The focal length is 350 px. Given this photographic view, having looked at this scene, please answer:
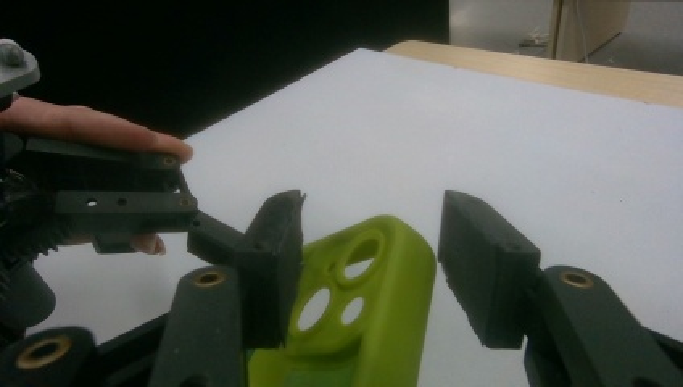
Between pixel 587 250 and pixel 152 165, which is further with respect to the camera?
pixel 587 250

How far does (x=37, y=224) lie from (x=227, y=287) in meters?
0.10

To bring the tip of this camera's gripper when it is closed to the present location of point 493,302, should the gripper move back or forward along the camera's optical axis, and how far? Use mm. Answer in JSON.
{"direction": "back", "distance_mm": 39}

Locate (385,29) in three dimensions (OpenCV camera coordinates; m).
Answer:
(0.168, -0.619, 1.318)

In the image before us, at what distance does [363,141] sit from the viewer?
14.06 inches

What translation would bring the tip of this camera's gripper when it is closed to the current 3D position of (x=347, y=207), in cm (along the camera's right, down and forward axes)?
(-0.4, 0.4, 17.6)

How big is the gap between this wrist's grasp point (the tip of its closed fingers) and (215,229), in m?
0.08

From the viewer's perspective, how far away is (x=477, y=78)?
1.304 ft

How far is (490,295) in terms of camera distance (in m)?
0.07

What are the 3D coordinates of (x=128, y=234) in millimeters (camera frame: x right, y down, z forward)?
(-84, 16, 137)

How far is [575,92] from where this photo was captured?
1.088 ft

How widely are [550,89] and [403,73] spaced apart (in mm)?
176

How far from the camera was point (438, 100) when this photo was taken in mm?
380

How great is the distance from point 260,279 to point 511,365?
15.6 centimetres

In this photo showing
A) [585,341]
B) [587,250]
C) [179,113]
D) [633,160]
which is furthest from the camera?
[179,113]

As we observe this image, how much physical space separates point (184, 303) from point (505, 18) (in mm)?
2669

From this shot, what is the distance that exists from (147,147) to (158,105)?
0.79m

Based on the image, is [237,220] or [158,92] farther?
[158,92]

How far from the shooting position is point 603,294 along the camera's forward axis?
0.207ft

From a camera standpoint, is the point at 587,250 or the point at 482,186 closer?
the point at 587,250

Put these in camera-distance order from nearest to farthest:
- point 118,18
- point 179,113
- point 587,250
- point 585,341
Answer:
point 585,341 < point 587,250 < point 118,18 < point 179,113

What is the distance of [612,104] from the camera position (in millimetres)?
304

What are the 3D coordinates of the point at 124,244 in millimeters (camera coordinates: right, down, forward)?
(-89, 21, 144)

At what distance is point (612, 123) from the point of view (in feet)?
0.94

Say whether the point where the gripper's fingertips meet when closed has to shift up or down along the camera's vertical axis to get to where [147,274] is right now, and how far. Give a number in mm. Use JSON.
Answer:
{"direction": "down", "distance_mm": 60}

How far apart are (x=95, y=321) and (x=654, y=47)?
2.16m

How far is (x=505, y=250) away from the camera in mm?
70
